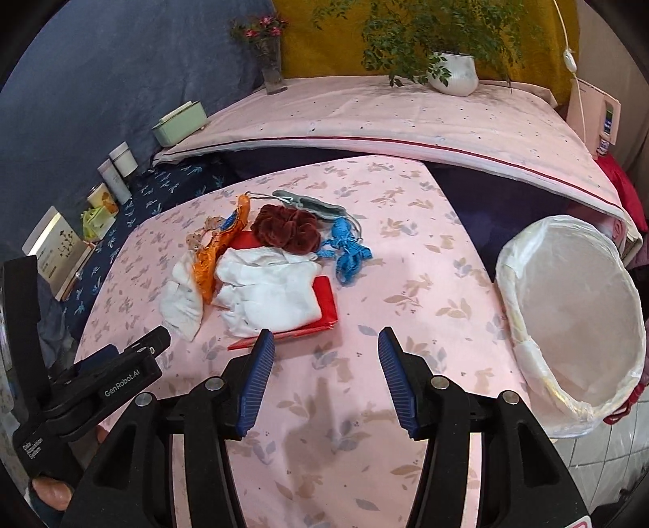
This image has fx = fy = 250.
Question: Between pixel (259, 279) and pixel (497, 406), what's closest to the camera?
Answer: pixel (497, 406)

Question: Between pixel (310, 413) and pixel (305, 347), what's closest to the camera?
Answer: pixel (310, 413)

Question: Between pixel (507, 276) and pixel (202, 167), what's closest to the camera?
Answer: pixel (507, 276)

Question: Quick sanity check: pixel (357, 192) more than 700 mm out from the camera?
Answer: no

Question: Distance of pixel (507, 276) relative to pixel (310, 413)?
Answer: 221 mm

